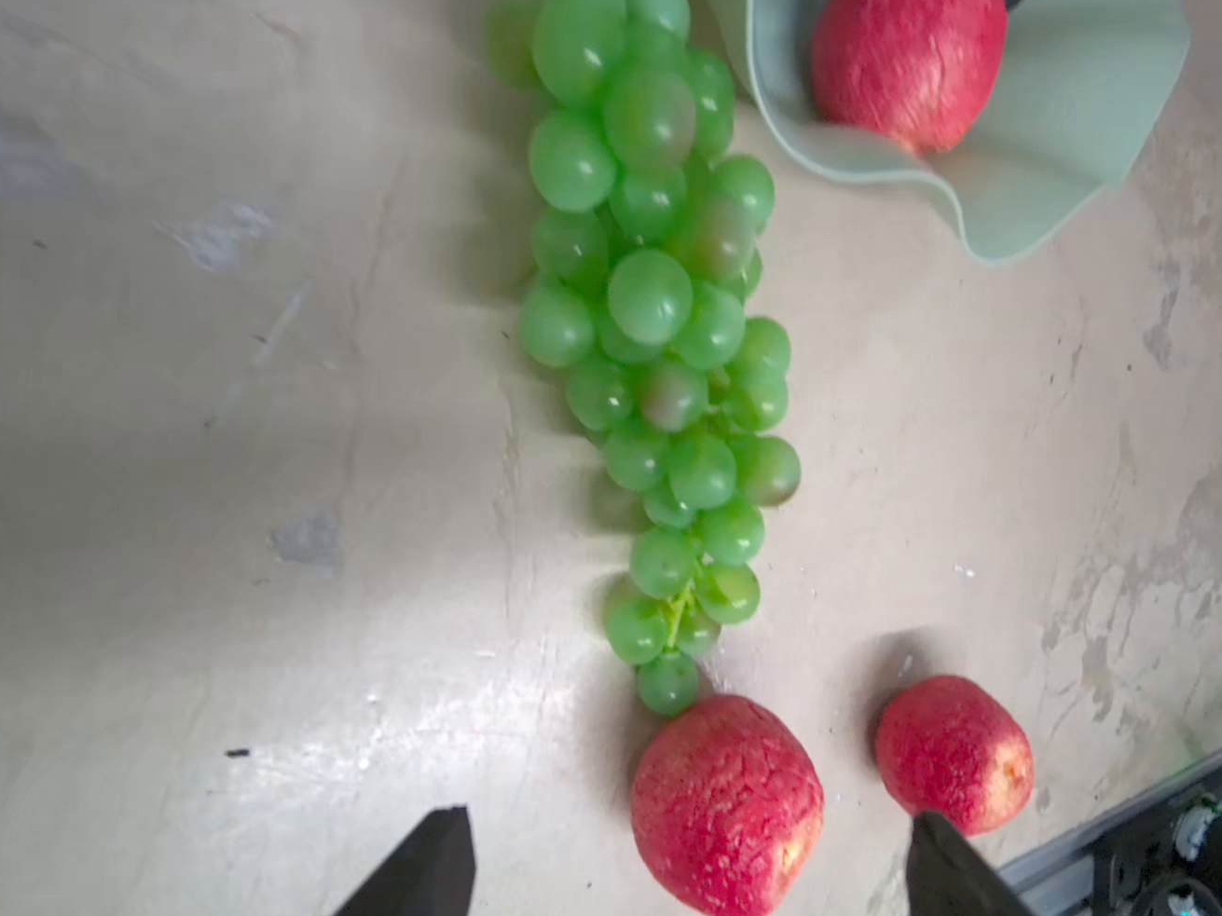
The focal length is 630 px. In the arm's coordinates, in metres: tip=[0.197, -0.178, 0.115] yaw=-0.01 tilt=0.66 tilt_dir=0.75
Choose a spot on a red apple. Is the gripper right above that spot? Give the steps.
Red apple: at (728, 796)
Where the gripper would land: (507, 671)
Offset right in the picture ≈ 0.047 m
Offset up in the picture ≈ -0.028 m
Picture right, in the arm's axes = (cos(yaw), sin(yaw)) = (cos(-0.01), sin(-0.01)) = (1.000, -0.010)
Picture up, in the arm's axes = (-sin(yaw), cos(yaw)) = (0.010, 1.000)
Move = offset right · picture right + offset up · picture up = 0.047 · (1.000, -0.010) + (-0.028) · (0.010, 1.000) = (0.047, -0.028) m
New position = tip + move = (0.197, -0.178) + (0.047, -0.028) = (0.244, -0.206) m
Distance to move = √(0.047² + (-0.028)²) = 0.055 m
Lined up (within 0.02 m)? 0.055 ≥ 0.02, so no
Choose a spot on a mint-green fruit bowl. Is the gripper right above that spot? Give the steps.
Mint-green fruit bowl: at (1101, 38)
Where the gripper would land: (507, 671)
Offset right in the picture ≈ 0.205 m
Offset up in the picture ≈ 0.202 m
Picture right, in the arm's axes = (cos(yaw), sin(yaw)) = (cos(-0.01), sin(-0.01)) = (1.000, -0.010)
Picture up, in the arm's axes = (-sin(yaw), cos(yaw)) = (0.010, 1.000)
Move = offset right · picture right + offset up · picture up = 0.205 · (1.000, -0.010) + 0.202 · (0.010, 1.000) = (0.207, 0.200) m
New position = tip + move = (0.197, -0.178) + (0.207, 0.200) = (0.404, 0.022) m
Distance to move = √(0.207² + 0.200²) = 0.288 m
Lined up (within 0.02 m)? 0.288 ≥ 0.02, so no
